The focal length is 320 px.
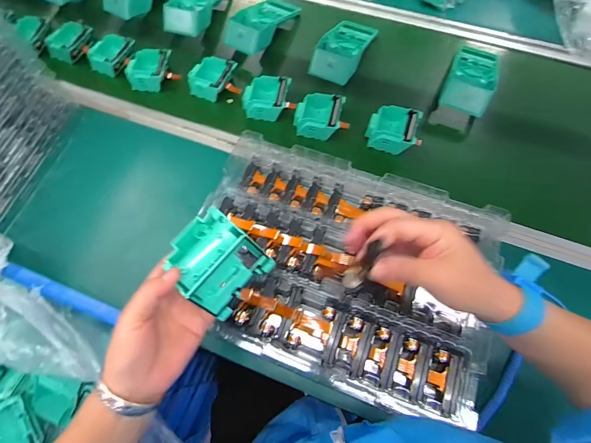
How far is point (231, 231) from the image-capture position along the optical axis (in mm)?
291

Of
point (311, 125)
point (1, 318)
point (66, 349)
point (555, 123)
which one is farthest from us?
point (555, 123)

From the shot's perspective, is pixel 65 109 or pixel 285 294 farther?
pixel 65 109

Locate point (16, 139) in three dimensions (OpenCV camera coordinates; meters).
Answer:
(-0.443, -0.131, 0.513)

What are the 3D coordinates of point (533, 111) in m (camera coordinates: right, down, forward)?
(0.619, -0.288, 0.843)

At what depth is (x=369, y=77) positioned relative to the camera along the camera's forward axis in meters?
0.67

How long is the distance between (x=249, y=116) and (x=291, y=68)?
0.16m

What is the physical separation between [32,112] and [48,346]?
383mm

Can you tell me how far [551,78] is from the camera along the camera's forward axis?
0.79 meters

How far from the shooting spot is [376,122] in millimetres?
569

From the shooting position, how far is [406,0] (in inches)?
30.61

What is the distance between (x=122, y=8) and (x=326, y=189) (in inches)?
24.68

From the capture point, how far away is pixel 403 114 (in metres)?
0.58

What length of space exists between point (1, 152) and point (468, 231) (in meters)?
0.70

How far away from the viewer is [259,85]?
0.60 metres

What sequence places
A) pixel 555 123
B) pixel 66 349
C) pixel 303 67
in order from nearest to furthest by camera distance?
pixel 66 349
pixel 303 67
pixel 555 123

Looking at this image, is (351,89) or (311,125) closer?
(311,125)

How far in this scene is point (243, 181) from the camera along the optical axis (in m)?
0.48

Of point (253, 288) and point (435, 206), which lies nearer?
point (253, 288)

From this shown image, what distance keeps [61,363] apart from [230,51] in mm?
628

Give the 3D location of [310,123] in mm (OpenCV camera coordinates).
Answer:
(26, -170, 561)

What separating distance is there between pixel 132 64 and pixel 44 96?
0.17m

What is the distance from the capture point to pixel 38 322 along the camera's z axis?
390mm
